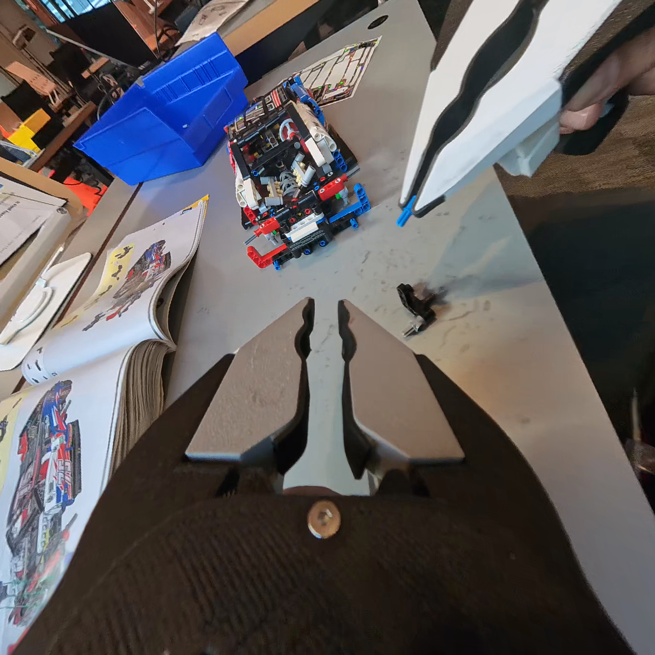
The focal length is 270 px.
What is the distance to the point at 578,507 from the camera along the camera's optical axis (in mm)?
112

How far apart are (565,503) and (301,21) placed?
2.595 ft

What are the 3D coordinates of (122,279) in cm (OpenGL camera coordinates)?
(-28.9, 6.8, -38.9)

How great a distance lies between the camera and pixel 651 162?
0.846 meters

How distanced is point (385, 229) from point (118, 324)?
0.878ft

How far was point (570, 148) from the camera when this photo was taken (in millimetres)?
180

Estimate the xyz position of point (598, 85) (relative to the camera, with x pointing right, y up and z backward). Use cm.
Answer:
(11.4, 10.2, -11.6)

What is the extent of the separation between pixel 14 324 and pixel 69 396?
1.314 ft

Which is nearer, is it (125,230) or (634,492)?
(634,492)

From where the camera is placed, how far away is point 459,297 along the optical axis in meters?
0.174

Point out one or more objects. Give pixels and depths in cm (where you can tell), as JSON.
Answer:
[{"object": "open instruction book", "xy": [117, 283]}, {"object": "grey table", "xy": [461, 354], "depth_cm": 15.8}, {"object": "half-built car", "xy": [290, 170], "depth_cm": 27.9}, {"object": "pin", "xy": [404, 214], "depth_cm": 14.3}, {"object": "blue bin", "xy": [166, 117]}]

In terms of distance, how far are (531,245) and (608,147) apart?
114.5 cm

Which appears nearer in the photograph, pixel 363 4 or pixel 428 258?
pixel 428 258

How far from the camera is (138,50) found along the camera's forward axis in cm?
74.5

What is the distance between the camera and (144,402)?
22.2 centimetres

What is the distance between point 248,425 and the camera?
0.233 ft

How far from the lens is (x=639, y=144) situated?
887mm

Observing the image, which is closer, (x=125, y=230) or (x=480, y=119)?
(x=480, y=119)
